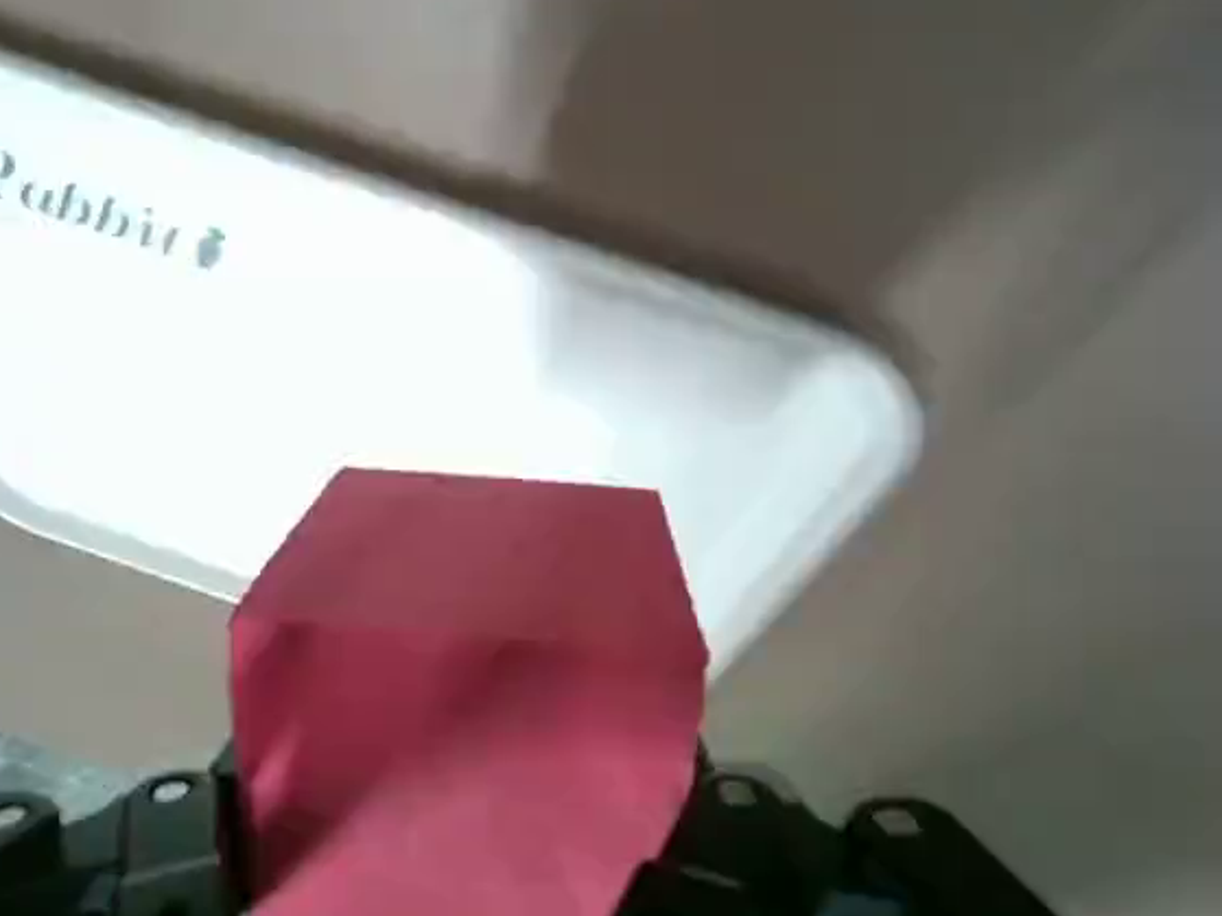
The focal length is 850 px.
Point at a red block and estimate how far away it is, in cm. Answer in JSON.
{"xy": [471, 656], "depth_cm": 10.6}
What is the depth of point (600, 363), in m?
0.23
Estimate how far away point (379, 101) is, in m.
0.19
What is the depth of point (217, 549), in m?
0.35
